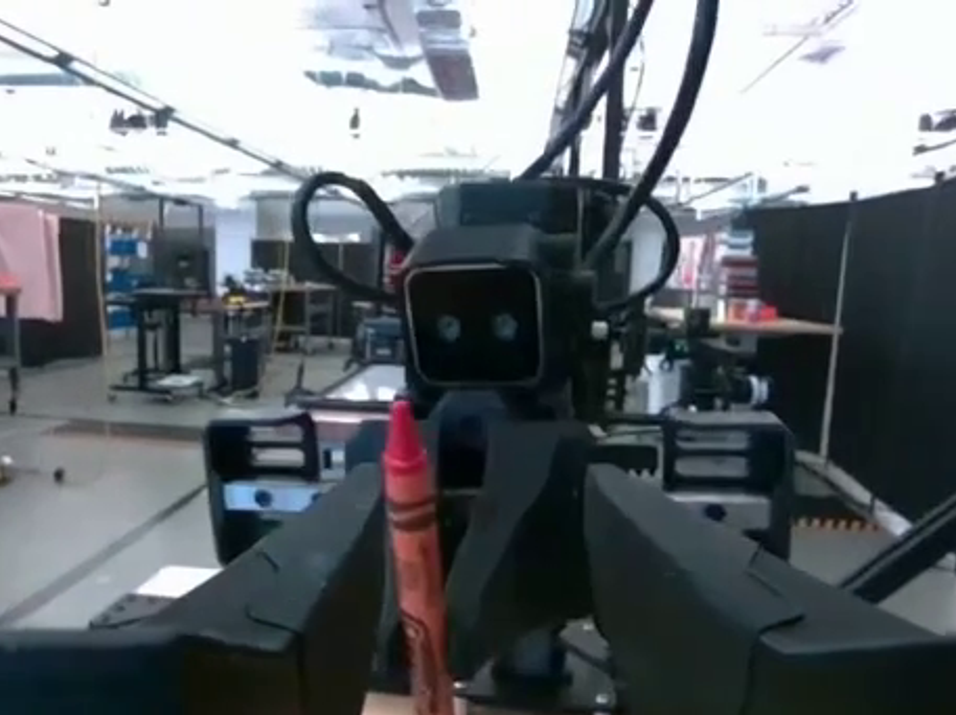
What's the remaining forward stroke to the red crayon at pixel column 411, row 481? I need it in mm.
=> 7mm from the fingertips.
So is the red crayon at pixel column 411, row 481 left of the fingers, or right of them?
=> My answer: left.
